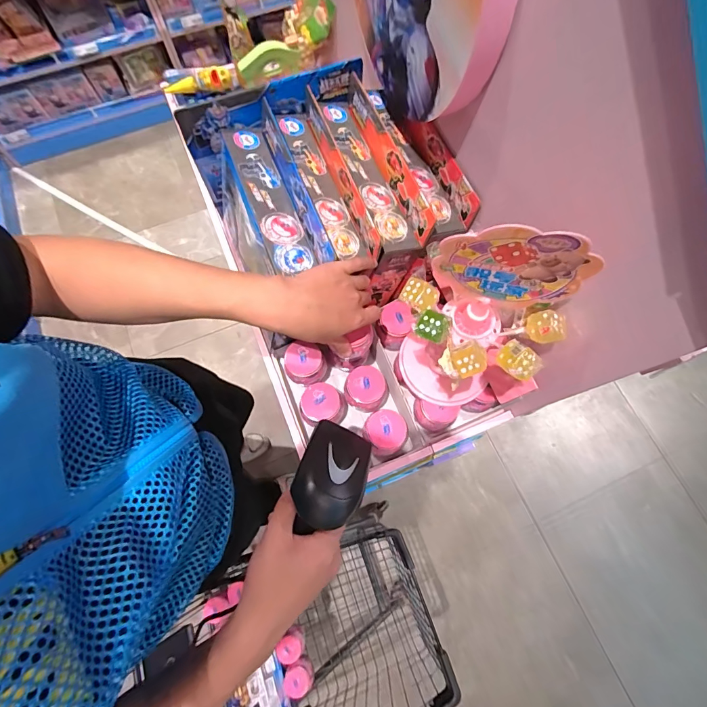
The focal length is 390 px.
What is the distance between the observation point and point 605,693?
118.9cm

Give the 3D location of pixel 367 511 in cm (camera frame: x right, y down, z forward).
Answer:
(5.0, 57.5, 140.0)

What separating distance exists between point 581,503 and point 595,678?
523 millimetres

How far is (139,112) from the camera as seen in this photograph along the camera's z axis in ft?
6.241

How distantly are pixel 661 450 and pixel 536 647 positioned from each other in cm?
88.4

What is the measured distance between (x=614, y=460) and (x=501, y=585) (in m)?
0.645

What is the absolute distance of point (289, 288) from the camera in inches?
15.58

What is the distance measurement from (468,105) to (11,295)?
0.479m

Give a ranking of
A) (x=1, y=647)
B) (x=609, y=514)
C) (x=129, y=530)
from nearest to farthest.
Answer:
(x=1, y=647), (x=129, y=530), (x=609, y=514)

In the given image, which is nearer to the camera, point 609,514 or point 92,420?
point 92,420

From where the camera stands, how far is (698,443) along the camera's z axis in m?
1.555

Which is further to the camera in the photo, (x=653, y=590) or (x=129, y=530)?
(x=653, y=590)

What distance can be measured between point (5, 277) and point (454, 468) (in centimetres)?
143.0

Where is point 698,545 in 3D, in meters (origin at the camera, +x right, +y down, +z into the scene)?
(1.210, 0.673, 1.351)

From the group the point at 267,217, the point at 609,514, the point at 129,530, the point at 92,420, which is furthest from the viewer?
the point at 609,514

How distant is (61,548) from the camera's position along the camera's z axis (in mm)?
270

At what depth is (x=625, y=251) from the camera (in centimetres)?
31.5

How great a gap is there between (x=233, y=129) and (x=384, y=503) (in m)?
1.254

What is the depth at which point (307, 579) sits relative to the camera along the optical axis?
0.344 meters

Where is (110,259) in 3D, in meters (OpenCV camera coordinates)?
(-0.230, -0.089, 0.363)

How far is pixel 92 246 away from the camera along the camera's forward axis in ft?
1.195

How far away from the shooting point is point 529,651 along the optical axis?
1.280 meters

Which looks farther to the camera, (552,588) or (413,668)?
(552,588)
